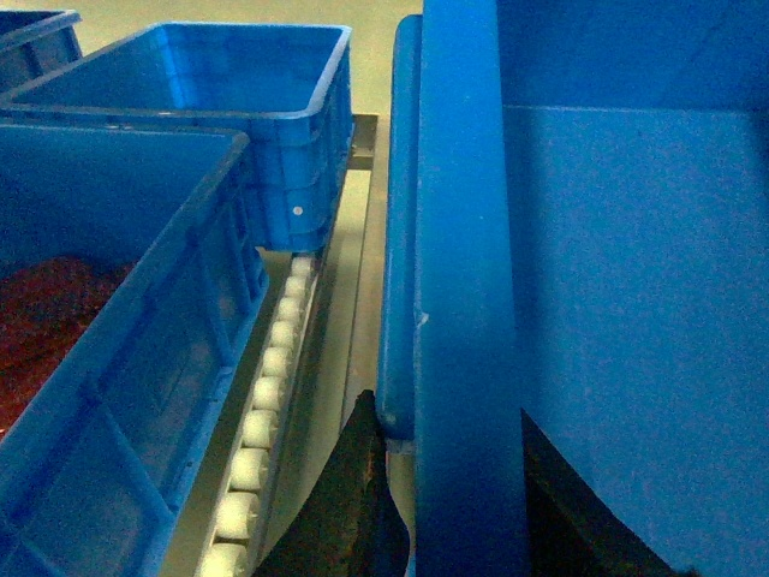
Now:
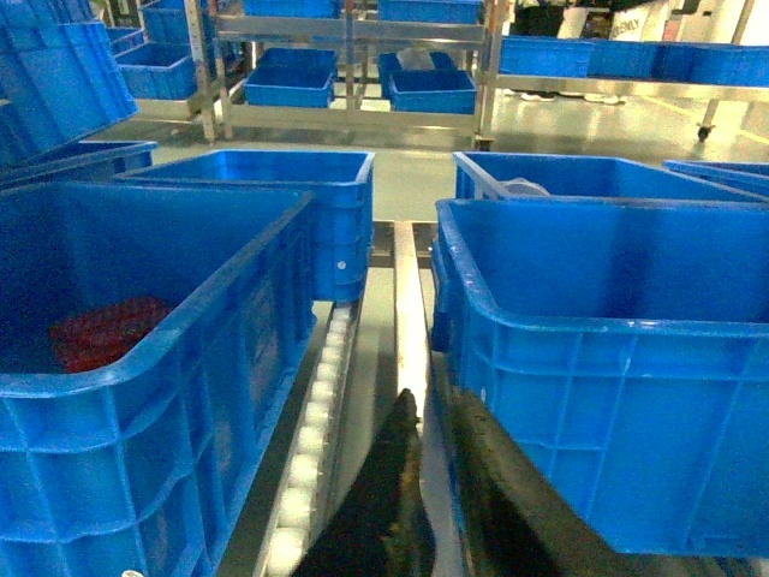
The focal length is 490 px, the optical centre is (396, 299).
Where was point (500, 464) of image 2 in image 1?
on the gripper
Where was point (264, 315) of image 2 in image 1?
[170, 351]
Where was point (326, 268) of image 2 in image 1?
[279, 214]
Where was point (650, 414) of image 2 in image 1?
out of view
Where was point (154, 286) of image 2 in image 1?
[77, 242]
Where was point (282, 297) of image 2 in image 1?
[205, 300]
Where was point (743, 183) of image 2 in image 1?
out of view
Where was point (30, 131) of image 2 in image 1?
out of view
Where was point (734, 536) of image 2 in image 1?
out of view
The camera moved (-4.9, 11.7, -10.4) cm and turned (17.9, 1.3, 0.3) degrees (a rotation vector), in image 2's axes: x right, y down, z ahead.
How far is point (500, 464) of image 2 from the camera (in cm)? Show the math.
Same point in image 1: it moves with the camera, so can't triangulate
Depth by eye ~ 7.7 cm
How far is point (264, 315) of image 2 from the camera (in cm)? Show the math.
Same point in image 1: (170, 351)
Lens distortion: small
Corrected for the turn = (170, 351) rotated by (-17.9, -1.3, -0.3) degrees = (136, 520)
Parallax in y = 520 - 315 = 205 px
Pixels from centre = 520 - 299 = 221 px
Depth = (focal length * move down - pixels from centre * move ahead) / parallax = (490 * 11.7 - 221 * (-10.4)) / 205 = (5733 - (-2298.4)) / 205 = 8031.4 / 205 = 39.2 cm
